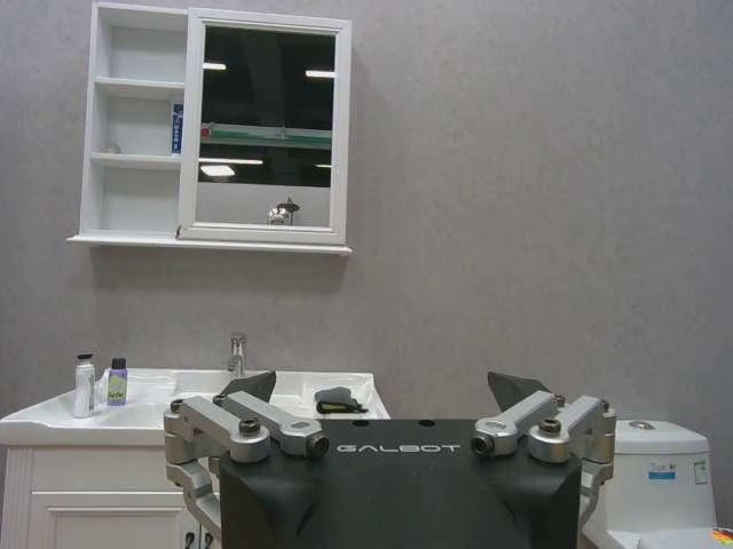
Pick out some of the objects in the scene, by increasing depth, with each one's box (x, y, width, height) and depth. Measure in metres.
1. white bottle: [73, 353, 22, 64]; 1.038 m
2. white sink: [0, 368, 389, 78]; 1.076 m
3. purple bottle: [107, 358, 20, 48]; 1.147 m
4. white toilet: [583, 420, 144, 129]; 1.263 m
5. silver faucet: [227, 333, 19, 44]; 1.269 m
6. white mirror cabinet: [69, 3, 283, 252]; 1.288 m
7. blue toothpaste box: [172, 103, 11, 53]; 1.323 m

